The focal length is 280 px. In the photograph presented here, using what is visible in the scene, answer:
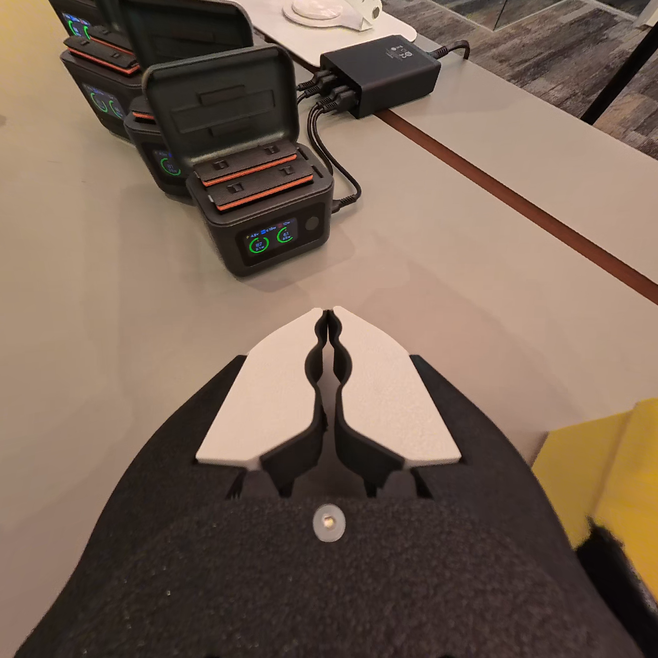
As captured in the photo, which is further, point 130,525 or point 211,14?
point 211,14

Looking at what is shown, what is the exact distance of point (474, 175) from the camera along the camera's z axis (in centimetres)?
24.5

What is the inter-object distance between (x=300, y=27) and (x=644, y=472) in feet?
1.620

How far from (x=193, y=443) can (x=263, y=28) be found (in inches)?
18.31

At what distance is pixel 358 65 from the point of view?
26.0 centimetres

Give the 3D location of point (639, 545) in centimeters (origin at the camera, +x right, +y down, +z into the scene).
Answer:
(7.6, 5.3, 6.8)

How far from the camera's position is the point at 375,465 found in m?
0.068

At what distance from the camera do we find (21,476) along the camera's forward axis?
131mm

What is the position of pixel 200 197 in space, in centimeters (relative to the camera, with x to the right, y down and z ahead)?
(-6.9, -7.0, 14.7)

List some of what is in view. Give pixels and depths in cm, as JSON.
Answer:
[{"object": "yellow bin", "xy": [601, 473], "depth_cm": 9.7}, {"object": "black power hub", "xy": [381, 76], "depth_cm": 25.5}]

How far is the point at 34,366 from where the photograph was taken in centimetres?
15.2

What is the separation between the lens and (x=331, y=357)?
16.6 centimetres

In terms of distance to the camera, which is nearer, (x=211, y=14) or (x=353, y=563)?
(x=353, y=563)

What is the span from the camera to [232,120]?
15.6cm

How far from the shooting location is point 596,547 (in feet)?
0.255

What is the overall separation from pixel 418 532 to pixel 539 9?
147.42 inches

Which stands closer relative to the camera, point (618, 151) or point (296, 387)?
point (296, 387)

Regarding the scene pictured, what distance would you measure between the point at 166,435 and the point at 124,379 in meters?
0.111
